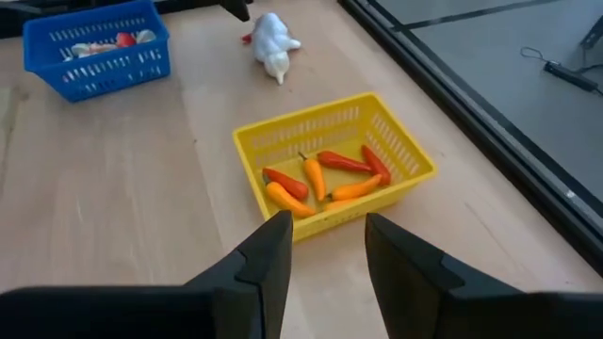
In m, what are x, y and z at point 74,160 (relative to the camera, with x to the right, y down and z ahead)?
(-0.243, -0.012, 0.323)

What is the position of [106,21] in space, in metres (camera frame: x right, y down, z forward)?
(-0.265, -0.204, 0.410)

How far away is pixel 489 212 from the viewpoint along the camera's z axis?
0.299 m

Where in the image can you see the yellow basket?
(396, 184)

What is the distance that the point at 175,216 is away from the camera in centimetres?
28.8

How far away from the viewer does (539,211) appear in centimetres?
29.9

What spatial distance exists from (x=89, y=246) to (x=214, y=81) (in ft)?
0.795

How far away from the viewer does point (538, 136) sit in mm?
1516

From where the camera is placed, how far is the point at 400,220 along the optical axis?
29.0 centimetres

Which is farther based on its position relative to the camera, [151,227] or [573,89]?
[573,89]

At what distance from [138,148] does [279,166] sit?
158 millimetres

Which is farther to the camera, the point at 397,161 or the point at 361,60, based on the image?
the point at 361,60

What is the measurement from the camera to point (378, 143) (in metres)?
0.319

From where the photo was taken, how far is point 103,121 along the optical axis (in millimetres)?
357

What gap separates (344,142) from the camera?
34.0cm

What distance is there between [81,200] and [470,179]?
39.5 centimetres

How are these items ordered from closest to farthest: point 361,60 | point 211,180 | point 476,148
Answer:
point 211,180
point 476,148
point 361,60

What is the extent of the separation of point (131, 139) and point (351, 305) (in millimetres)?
290
